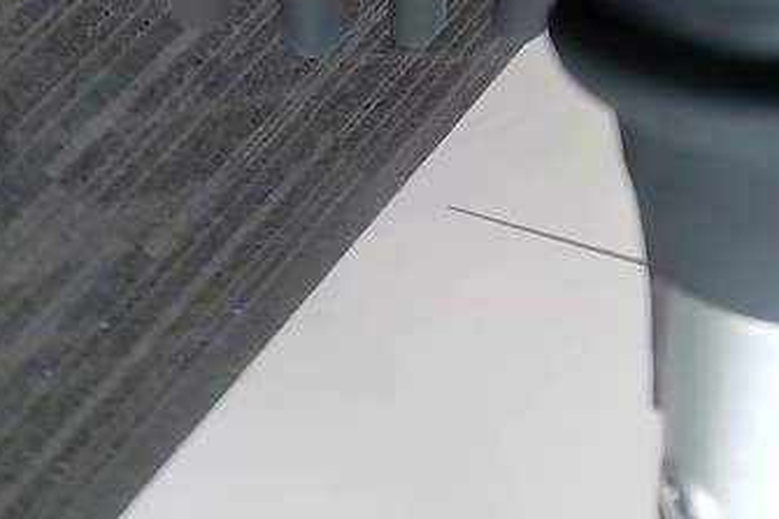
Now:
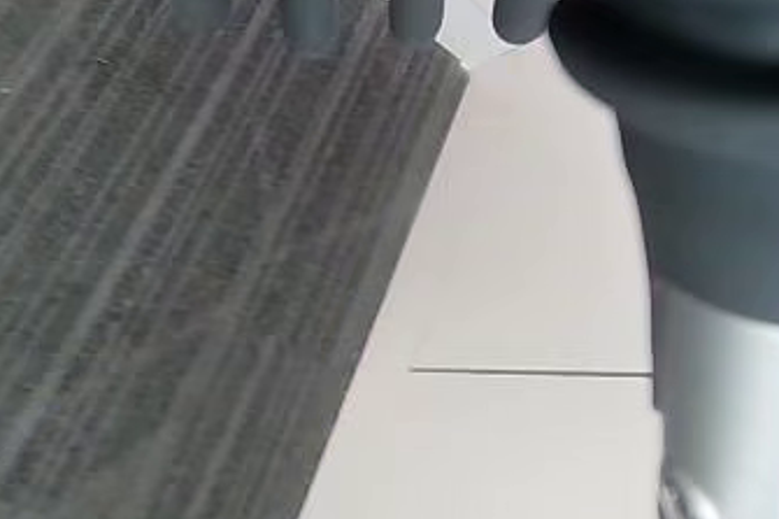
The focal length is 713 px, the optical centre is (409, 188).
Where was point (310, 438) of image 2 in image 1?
[339, 233]
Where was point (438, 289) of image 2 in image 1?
[504, 141]
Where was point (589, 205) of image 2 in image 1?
hidden
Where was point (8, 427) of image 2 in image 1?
[80, 124]
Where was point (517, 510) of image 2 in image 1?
[511, 357]
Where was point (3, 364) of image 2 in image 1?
[89, 66]
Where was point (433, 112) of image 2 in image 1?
out of view
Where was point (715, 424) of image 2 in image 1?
on the gripper
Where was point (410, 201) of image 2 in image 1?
[505, 48]
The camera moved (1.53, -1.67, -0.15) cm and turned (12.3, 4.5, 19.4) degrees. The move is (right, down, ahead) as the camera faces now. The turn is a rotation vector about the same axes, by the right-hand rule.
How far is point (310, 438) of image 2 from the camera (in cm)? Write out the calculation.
Match in image 1: (339, 233)
Lens distortion: small
Corrected for the turn = (339, 233) rotated by (-12.3, -4.5, -19.4) degrees = (325, 422)
Disparity in y = 422 - 438 = -16 px
Pixels from centre = 422 - 188 = 234 px
Depth = (focal length × move down - pixels from centre × move ahead) / disparity = (713 × (-1.67) - 234 × (-0.15)) / (-16) = (-1190.71 - (-35.1)) / (-16) = -1155.61 / (-16) = 72.2 cm
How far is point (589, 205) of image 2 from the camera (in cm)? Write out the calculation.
Match in image 1: hidden, so can't triangulate
Depth ≈ 60.0 cm
